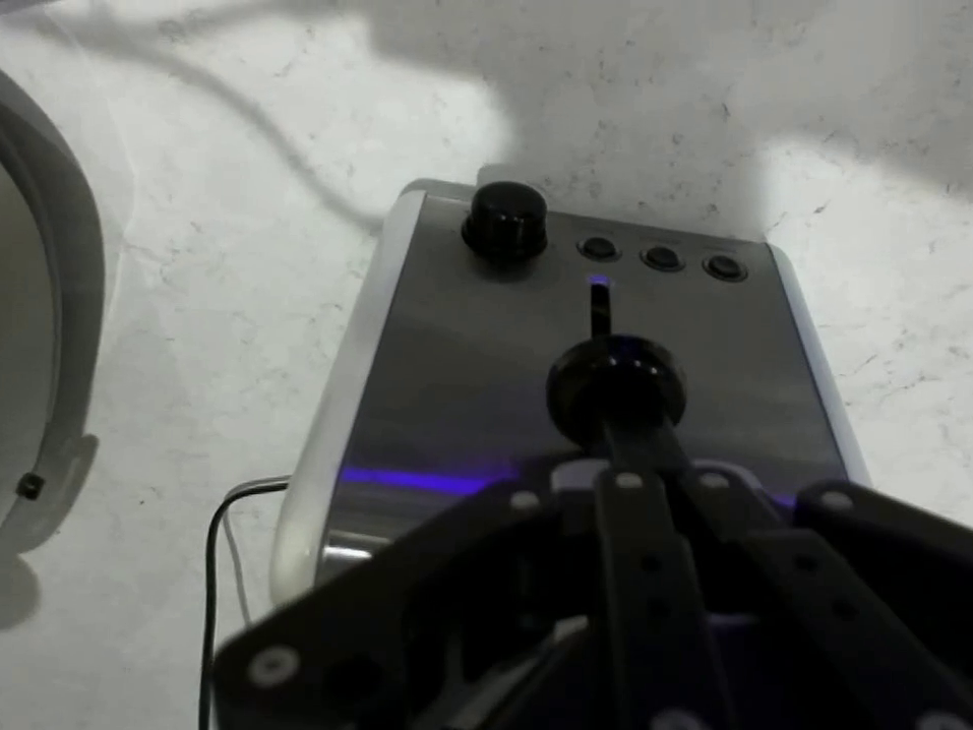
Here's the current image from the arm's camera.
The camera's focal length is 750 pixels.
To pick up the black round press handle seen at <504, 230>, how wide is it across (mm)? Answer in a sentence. The span of the black round press handle seen at <504, 230> from edge to edge is 27 millimeters.
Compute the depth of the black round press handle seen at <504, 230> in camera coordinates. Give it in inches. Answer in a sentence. The black round press handle seen at <504, 230> has a depth from the camera of 9.6 inches.
